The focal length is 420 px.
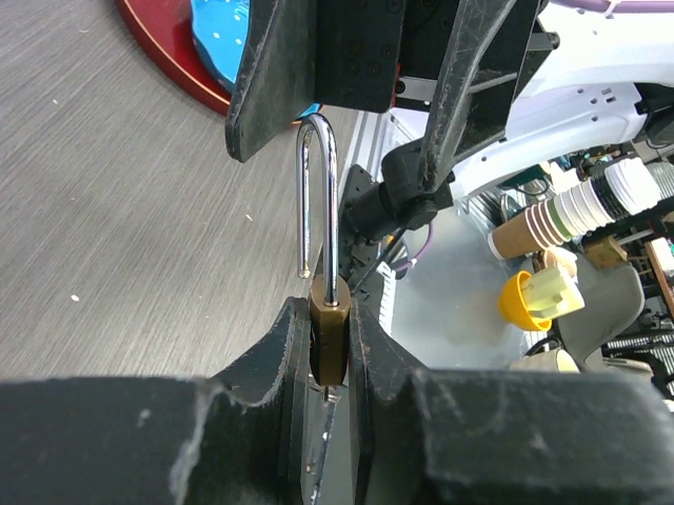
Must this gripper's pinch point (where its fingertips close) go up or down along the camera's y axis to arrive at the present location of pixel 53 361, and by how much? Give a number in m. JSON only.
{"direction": "down", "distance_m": 0.053}

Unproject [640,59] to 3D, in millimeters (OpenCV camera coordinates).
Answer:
(235, -152, 318)

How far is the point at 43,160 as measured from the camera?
1.047 ft

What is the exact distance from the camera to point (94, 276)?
1.024 feet

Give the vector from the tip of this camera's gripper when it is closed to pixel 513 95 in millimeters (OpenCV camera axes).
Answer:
(73, -81, 13)

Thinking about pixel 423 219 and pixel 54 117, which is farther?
pixel 423 219

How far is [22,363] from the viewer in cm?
26.2

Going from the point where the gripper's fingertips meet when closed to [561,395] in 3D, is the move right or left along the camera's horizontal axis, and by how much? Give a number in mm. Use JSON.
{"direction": "right", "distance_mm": 22}

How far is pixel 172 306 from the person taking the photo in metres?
0.345

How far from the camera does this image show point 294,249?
0.468 metres

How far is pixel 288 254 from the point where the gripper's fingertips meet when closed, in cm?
31.5

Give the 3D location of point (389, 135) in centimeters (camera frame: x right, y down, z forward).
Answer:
(9.1, -21.2, 73.4)

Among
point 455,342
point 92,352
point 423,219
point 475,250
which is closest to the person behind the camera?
point 92,352

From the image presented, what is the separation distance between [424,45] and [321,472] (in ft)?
1.171

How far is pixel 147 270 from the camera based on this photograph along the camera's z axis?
1.123ft

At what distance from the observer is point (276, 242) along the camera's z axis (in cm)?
45.3

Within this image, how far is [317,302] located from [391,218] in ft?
1.273

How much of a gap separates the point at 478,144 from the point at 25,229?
0.309 metres

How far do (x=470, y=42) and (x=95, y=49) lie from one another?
403 millimetres

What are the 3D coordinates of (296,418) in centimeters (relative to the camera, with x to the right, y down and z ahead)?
(-0.8, 3.1, 7.8)

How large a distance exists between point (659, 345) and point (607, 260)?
3.648 ft

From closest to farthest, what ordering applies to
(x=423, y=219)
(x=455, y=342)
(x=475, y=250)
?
(x=423, y=219) < (x=455, y=342) < (x=475, y=250)

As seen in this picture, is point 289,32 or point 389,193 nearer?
point 289,32

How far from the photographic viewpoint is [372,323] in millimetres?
114

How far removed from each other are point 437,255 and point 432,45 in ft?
1.780

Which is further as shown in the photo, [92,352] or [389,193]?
[389,193]

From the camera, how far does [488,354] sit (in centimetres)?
67.4
